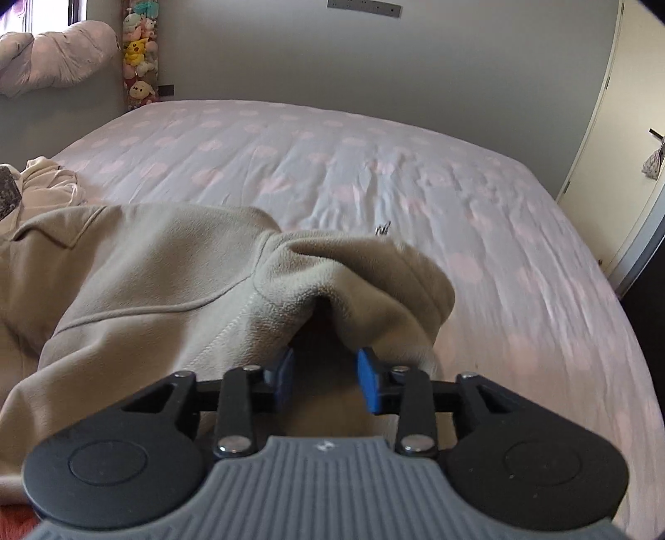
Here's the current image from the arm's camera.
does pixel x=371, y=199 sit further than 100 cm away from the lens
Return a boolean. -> false
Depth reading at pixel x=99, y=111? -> about 137.5 cm
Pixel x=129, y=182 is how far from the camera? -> about 56.0 cm
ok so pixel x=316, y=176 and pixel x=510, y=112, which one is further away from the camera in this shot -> pixel x=510, y=112
